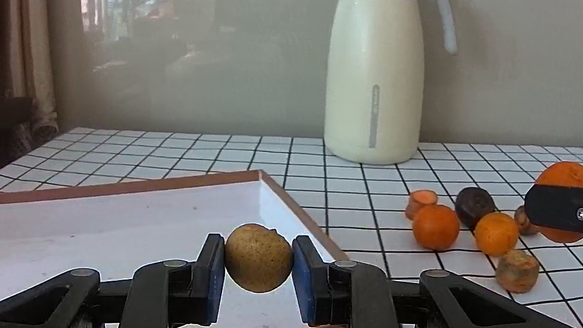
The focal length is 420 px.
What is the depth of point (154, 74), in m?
0.68
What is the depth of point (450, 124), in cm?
63.1
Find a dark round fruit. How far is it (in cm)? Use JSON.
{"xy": [473, 203], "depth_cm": 35.8}
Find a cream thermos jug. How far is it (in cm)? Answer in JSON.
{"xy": [376, 58], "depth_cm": 48.9}
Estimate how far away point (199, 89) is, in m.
0.68
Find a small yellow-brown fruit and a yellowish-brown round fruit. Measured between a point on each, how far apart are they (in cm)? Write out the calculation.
Small yellow-brown fruit: pixel (517, 267), depth ≈ 25.8 cm
Yellowish-brown round fruit: pixel (257, 254), depth ≈ 13.9 cm
Gap across the image ≈ 19.7 cm
Depth gap = 25.8 − 13.9 = 11.9 cm
Straight-line distance = √(gap across the image² + depth gap²) = √(19.7² + 11.9²) = 23.0 cm
